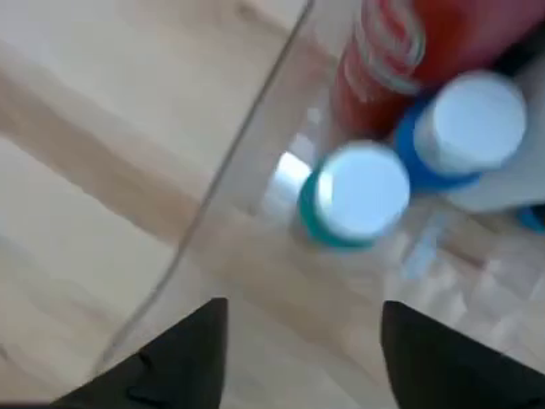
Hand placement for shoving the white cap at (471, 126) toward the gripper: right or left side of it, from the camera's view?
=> right
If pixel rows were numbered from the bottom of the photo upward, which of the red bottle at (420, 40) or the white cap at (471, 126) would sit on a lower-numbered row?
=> the white cap
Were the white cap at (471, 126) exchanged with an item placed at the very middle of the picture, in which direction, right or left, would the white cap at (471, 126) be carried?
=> left
